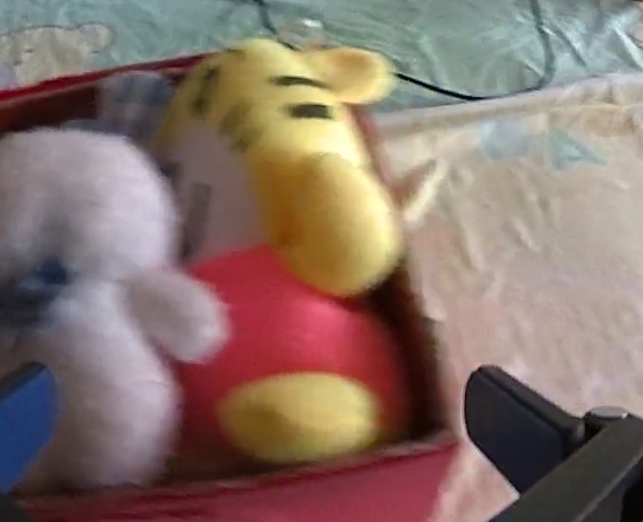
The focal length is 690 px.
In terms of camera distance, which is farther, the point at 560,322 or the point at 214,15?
the point at 214,15

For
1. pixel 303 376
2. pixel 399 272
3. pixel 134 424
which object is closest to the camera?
pixel 134 424

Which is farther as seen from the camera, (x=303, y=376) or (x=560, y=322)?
(x=560, y=322)

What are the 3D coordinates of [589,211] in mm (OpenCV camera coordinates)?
(164, -28, 396)

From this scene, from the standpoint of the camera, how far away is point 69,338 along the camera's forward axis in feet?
0.596

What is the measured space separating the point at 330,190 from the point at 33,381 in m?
0.113

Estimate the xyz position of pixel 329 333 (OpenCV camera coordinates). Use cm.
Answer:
(0.3, 2.2, 21.2)

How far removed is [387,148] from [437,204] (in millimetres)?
51

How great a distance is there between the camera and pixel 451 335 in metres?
0.349

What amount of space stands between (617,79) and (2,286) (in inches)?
17.33

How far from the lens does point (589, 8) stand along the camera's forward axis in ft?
1.743

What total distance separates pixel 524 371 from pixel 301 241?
17.5cm

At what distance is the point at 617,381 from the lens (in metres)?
0.328

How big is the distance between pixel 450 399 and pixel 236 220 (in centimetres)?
8.9

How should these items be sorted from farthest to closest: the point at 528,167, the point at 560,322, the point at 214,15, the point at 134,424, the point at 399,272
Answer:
1. the point at 214,15
2. the point at 528,167
3. the point at 560,322
4. the point at 399,272
5. the point at 134,424

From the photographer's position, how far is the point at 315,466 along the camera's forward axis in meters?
0.179

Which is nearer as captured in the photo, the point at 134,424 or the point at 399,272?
the point at 134,424

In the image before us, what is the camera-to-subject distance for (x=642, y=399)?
32.0cm

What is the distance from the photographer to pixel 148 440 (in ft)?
0.579

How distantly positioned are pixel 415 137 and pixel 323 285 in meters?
0.241

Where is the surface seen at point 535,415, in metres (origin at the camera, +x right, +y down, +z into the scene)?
(0.037, 0.027, 0.112)

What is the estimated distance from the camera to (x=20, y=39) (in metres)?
0.530

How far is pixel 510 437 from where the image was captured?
12.1 cm
